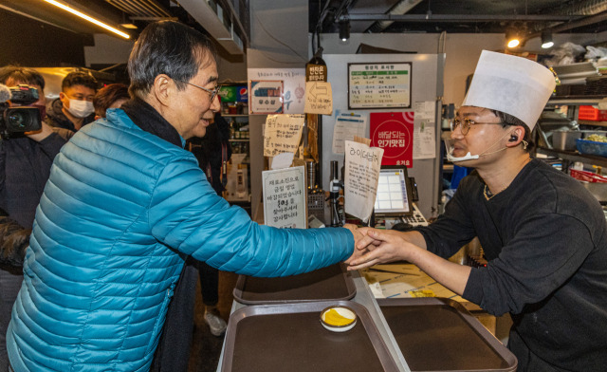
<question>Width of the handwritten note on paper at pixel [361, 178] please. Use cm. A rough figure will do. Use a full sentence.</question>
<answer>The span of the handwritten note on paper at pixel [361, 178] from edge to edge is 11 centimetres.</answer>
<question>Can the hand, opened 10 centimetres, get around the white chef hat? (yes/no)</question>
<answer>No.</answer>
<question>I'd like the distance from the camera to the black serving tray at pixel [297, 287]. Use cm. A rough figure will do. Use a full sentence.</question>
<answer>Along the camera's viewing axis, the black serving tray at pixel [297, 287] is 129 centimetres out.</answer>
